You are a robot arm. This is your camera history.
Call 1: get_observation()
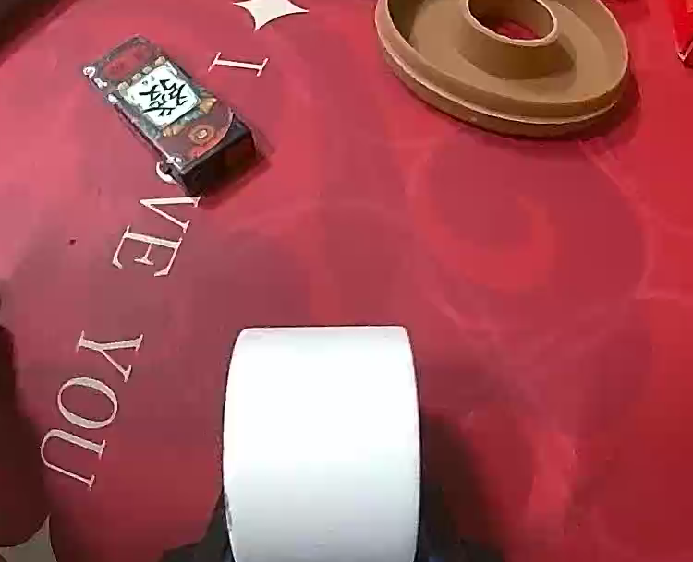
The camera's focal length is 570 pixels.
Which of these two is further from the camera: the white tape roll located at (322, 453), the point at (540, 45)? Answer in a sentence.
The point at (540, 45) sits farther back.
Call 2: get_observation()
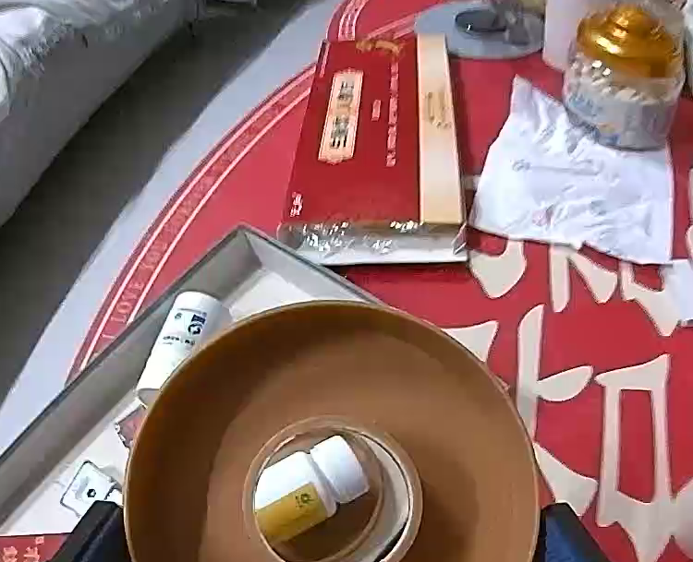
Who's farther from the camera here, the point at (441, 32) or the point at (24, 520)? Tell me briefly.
the point at (441, 32)
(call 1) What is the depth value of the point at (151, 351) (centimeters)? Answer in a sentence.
I'd estimate 13.7 cm.
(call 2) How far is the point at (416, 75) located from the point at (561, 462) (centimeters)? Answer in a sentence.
The distance is about 35.7 cm.
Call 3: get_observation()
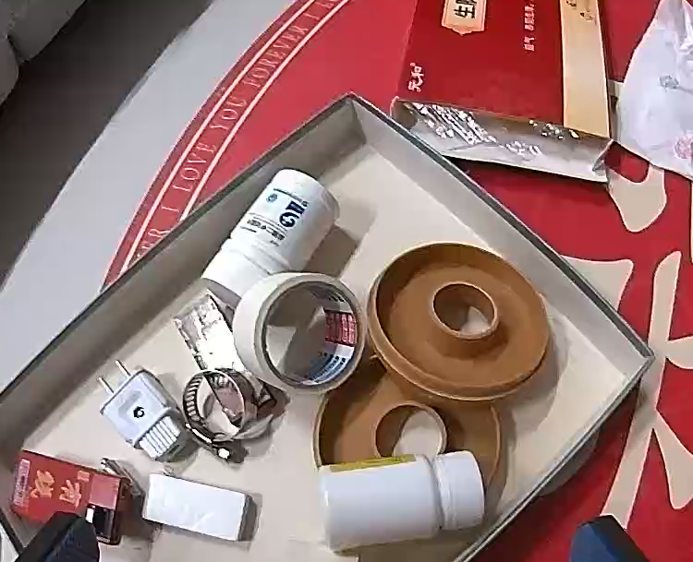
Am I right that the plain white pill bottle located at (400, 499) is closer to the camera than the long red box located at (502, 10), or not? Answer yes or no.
yes
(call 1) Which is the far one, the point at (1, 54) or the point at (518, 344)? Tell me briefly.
Looks like the point at (1, 54).
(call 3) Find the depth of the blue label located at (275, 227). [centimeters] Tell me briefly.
Looks like 26.4 cm.
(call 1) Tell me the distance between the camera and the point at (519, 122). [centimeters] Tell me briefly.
Looks like 15.8 cm.
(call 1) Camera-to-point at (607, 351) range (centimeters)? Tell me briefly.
About 13.8 cm from the camera.
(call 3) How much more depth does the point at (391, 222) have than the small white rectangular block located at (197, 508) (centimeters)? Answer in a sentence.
That's about 6.2 cm.
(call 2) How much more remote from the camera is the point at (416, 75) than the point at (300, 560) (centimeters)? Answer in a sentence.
Depth difference is 39.1 cm.
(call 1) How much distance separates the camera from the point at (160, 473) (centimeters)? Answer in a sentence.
It's roughly 12.5 cm from the lens.
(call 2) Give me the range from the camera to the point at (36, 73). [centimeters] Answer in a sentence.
That's 90.5 cm.
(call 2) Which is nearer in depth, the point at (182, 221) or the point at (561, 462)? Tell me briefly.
Closer: the point at (561, 462)
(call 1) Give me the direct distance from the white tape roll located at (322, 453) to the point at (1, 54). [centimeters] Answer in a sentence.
I get 20.9 cm.
